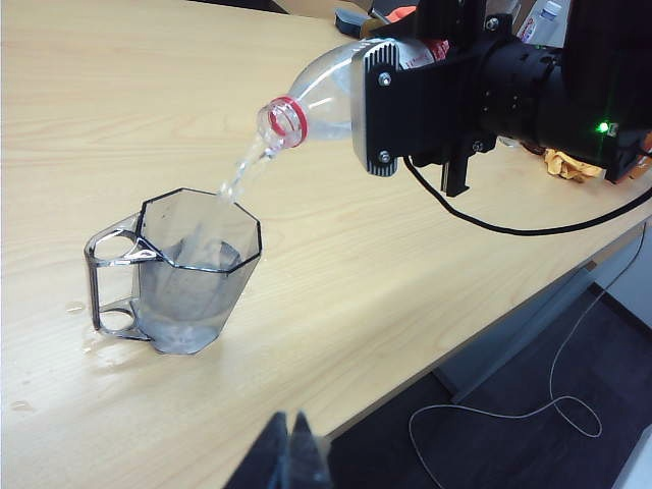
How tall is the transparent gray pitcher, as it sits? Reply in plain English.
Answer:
Its top is 103 millimeters up.
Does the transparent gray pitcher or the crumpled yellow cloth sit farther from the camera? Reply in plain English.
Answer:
Farther: the crumpled yellow cloth
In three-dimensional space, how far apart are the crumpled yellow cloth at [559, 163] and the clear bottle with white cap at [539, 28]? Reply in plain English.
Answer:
About 324 millimeters, straight-line.
